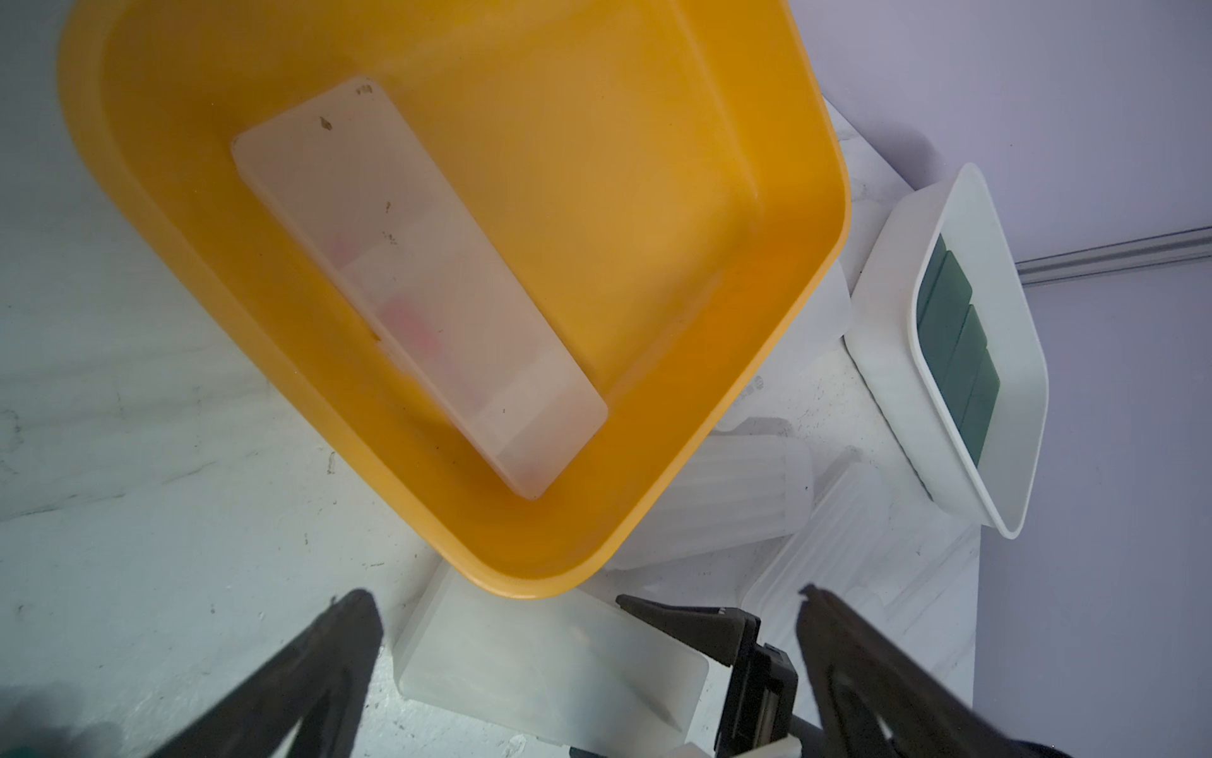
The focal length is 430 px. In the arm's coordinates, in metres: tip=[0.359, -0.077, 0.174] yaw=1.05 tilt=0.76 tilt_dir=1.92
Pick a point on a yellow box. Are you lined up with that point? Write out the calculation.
Yellow box: at (625, 130)
Where the gripper would land if lowered vertically: (474, 521)
Offset right in the picture ~ 0.113 m
Offset up in the picture ~ 0.225 m
Picture right, in the arm's axes = (cos(yaw), sin(yaw)) = (cos(1.05), sin(1.05)) = (0.498, 0.867)
Picture up, in the arm's axes = (-sin(yaw), cos(yaw)) = (-0.867, 0.498)
Move = offset right * picture right + offset up * picture up = 0.113 * (0.498, 0.867) + 0.225 * (-0.867, 0.498) = (-0.139, 0.210) m
Goal = tip + move = (0.359, -0.077) + (-0.139, 0.210) = (0.220, 0.133) m
Distance to move = sqrt((-0.139)**2 + 0.210**2) = 0.252 m
Lined up (within 0.02 m)? 0.252 >= 0.02, so no
